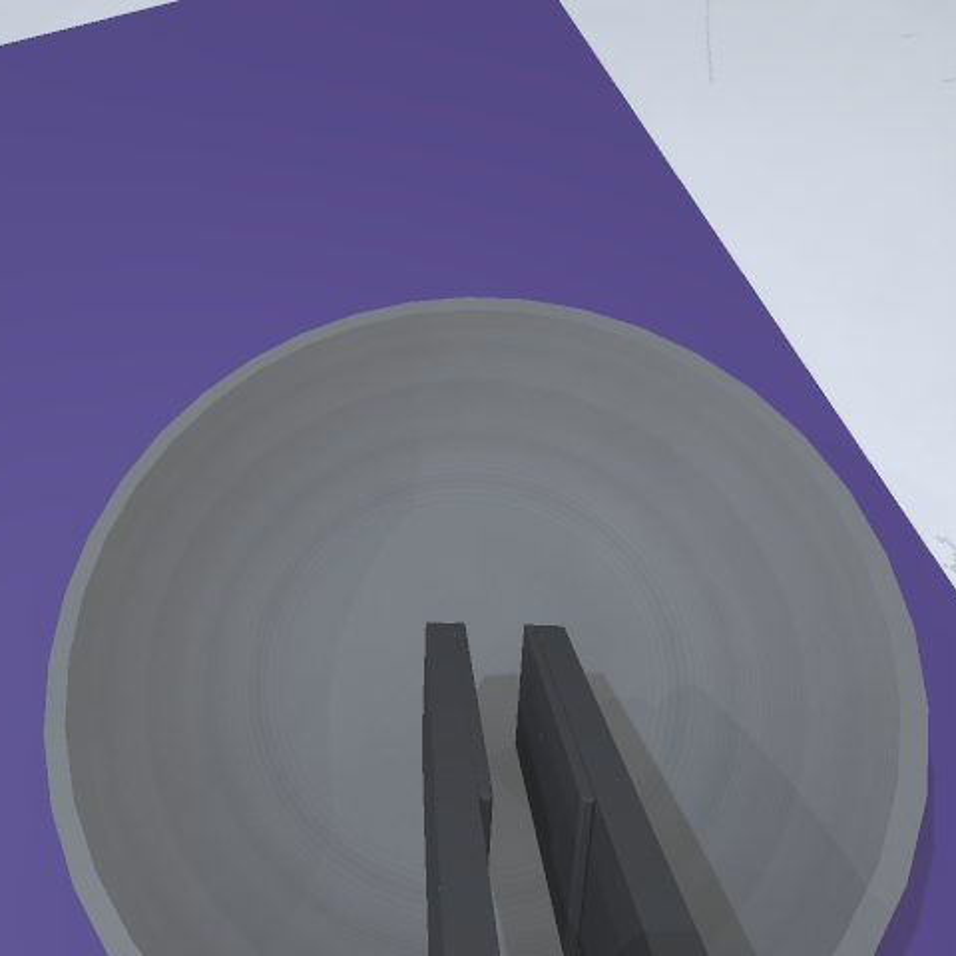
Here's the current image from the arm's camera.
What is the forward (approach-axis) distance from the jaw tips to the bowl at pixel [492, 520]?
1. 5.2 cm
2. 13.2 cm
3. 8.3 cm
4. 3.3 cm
4
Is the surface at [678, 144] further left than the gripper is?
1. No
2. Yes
1
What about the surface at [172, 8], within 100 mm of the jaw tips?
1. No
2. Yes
1
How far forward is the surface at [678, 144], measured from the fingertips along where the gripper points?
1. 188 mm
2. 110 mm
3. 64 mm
2
